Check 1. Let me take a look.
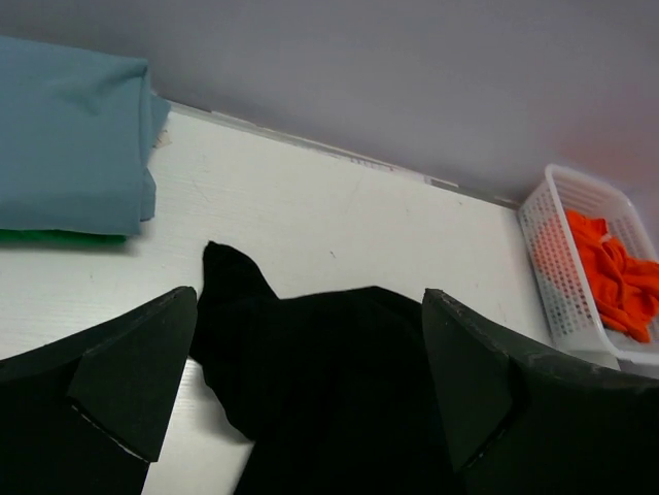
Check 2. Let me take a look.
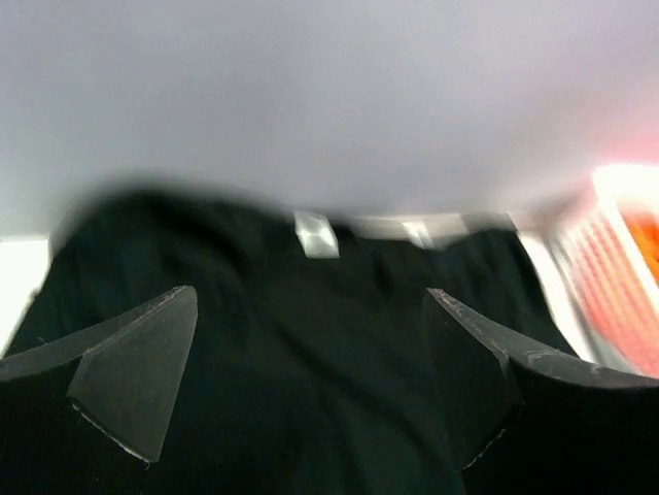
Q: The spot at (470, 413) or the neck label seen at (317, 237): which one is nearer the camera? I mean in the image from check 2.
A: spot at (470, 413)
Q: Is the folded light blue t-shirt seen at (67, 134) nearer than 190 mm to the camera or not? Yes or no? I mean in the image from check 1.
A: no
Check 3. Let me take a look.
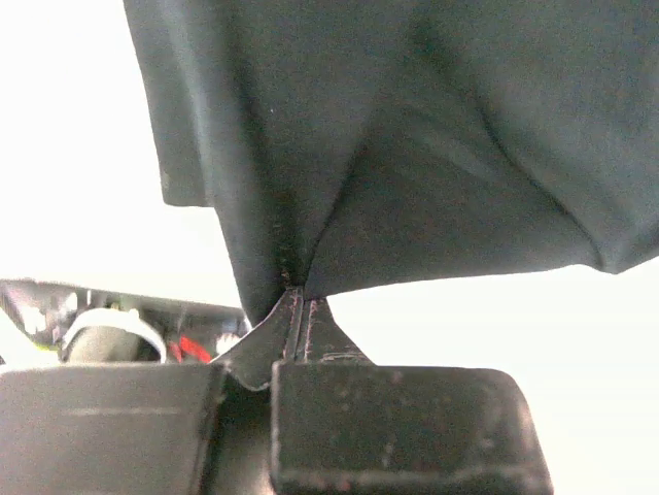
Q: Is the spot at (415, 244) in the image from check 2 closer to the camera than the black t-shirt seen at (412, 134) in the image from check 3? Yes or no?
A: no
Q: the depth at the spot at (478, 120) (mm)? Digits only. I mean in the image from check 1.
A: 611
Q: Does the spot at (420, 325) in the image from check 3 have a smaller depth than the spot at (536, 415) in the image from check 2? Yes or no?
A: no
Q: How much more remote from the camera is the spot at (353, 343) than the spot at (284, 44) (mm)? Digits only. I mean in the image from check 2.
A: 157
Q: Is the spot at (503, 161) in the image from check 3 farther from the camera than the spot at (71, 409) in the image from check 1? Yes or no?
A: yes
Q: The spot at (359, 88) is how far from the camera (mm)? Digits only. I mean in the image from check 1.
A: 548
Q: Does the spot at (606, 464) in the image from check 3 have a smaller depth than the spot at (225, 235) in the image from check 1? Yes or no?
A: yes
